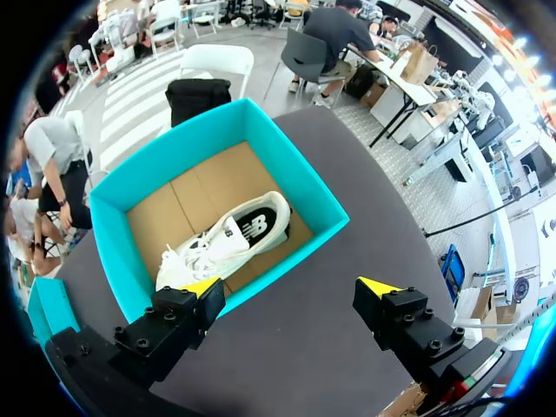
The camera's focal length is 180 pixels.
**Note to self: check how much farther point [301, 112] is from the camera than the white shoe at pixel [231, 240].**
Along the viewing axis, point [301, 112] lies beyond the white shoe at pixel [231, 240] by 25.8 cm.

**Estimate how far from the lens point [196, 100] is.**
The estimated depth of point [196, 100] from the camera is 65.1 cm.

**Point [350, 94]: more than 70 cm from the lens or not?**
Yes

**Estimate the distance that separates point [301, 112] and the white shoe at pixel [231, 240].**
The distance separating point [301, 112] and the white shoe at pixel [231, 240] is roughly 45.1 cm.

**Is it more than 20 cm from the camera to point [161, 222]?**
Yes

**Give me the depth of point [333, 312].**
The camera sees point [333, 312] at a depth of 35.2 cm.

